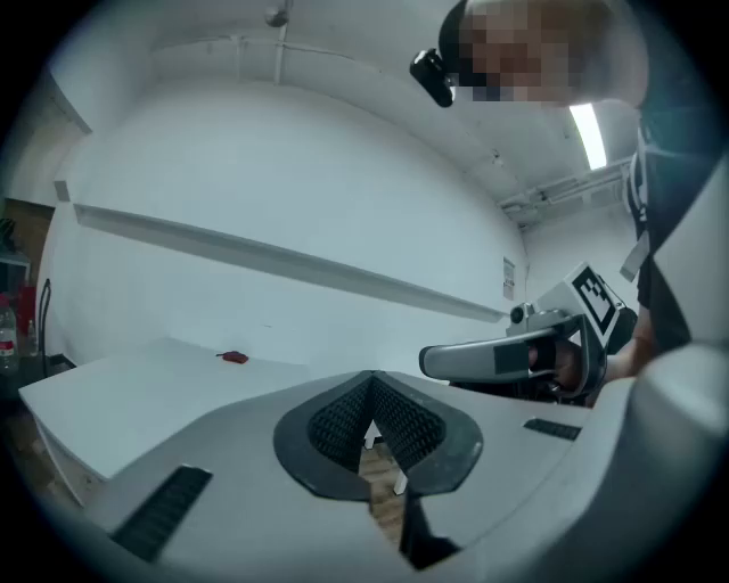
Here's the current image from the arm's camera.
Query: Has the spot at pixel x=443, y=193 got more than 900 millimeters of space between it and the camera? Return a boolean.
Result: True
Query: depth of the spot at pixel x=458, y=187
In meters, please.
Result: About 1.386 meters
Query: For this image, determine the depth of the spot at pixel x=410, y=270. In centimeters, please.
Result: About 113.8 centimeters
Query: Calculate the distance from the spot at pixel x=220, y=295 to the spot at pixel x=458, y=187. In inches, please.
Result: About 82.9 inches
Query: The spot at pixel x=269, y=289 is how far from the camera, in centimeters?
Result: About 96.1 centimeters
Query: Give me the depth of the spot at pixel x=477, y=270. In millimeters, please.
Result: About 1452 millimeters
